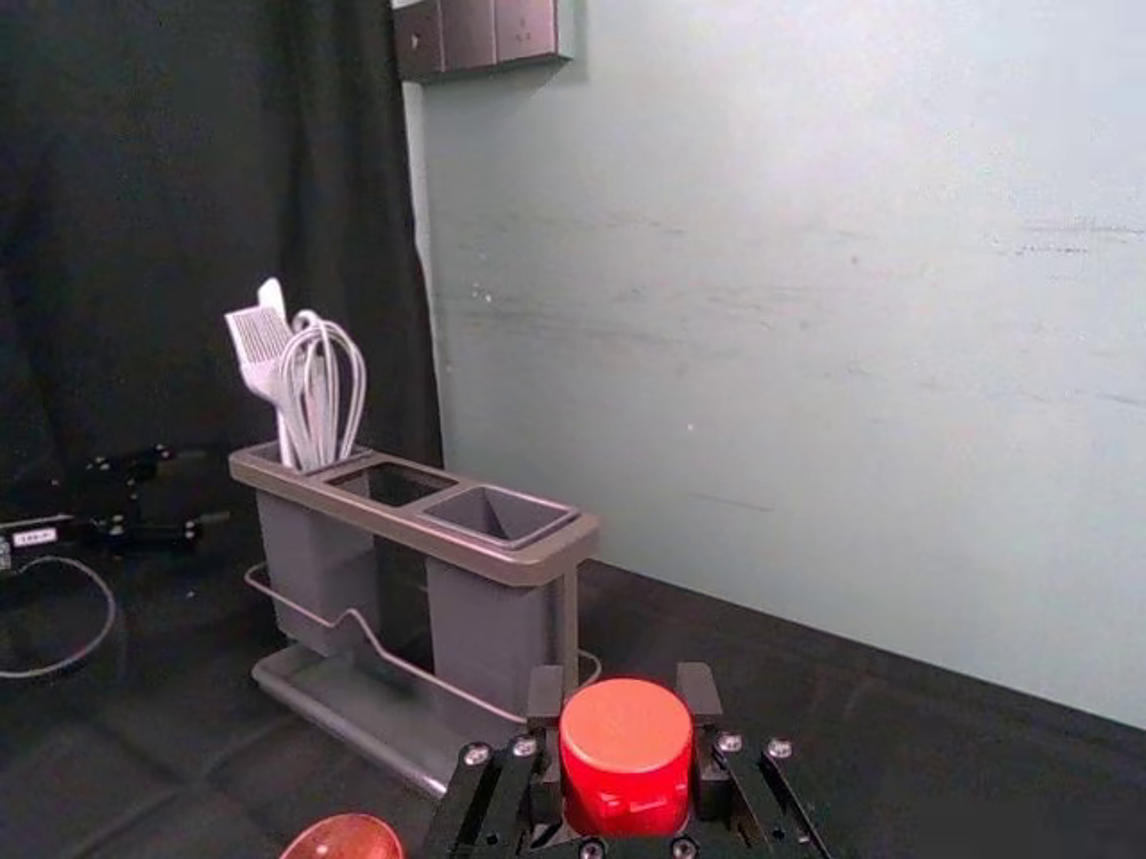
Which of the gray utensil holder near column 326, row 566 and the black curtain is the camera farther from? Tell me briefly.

It would be the black curtain.

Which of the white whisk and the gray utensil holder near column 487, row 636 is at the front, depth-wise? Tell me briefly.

The gray utensil holder is closer to the camera.

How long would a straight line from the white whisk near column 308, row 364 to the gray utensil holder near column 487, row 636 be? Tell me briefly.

Around 19.2 cm, point to point.

